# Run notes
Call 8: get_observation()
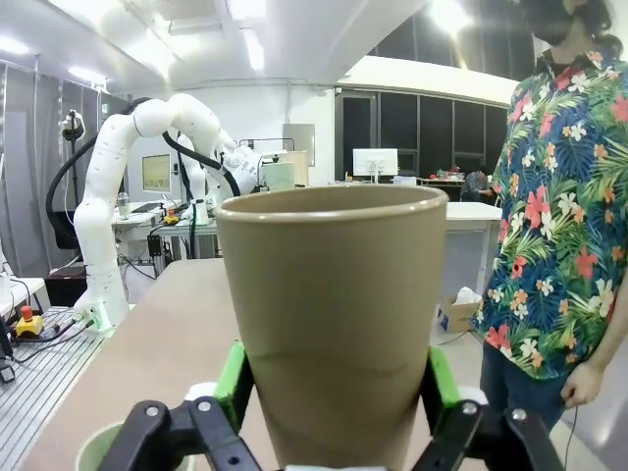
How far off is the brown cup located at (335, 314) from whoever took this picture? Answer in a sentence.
Its depth is about 0.09m.
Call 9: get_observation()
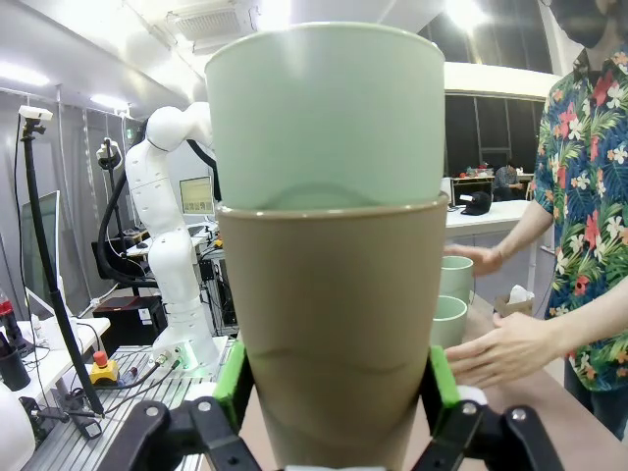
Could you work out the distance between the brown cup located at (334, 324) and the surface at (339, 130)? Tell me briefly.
Somewhere around 0.05m.
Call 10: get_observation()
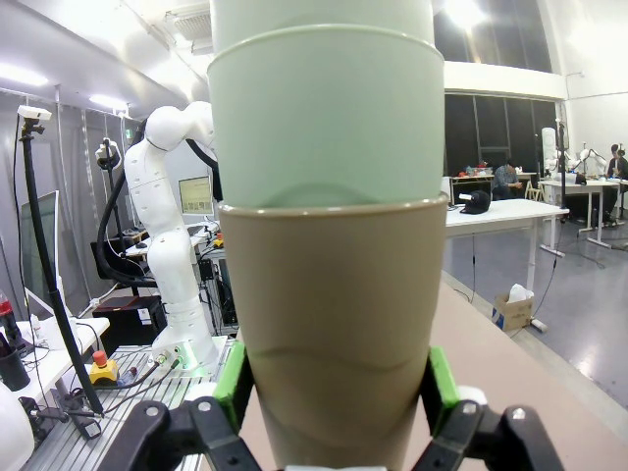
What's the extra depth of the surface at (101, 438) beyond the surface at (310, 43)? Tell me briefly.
Something like 0.57m.
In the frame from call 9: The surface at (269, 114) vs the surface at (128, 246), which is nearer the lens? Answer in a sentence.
It looks like the surface at (269, 114) is nearer.
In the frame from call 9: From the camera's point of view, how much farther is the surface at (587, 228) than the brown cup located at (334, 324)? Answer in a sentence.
I'd say 0.42m.
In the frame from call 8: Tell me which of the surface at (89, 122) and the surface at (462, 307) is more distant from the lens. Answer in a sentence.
The surface at (89, 122) is farther.
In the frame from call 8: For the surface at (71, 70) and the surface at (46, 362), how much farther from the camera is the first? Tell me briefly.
About 2.57m.
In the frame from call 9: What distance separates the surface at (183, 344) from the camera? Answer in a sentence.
It's roughly 0.91m from the lens.
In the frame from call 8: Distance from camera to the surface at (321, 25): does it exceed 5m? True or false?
False
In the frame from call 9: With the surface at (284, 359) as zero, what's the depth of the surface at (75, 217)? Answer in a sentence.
The surface at (75, 217) sits 3.39m further back.
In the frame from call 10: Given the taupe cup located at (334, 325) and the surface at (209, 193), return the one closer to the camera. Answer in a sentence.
The taupe cup located at (334, 325) is closer.
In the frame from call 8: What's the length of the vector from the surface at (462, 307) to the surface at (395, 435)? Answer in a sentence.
The distance is about 2.35m.
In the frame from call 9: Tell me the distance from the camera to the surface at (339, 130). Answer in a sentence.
It's about 0.08m away.
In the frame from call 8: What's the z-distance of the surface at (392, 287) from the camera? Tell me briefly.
Roughly 0.08m from the viewpoint.
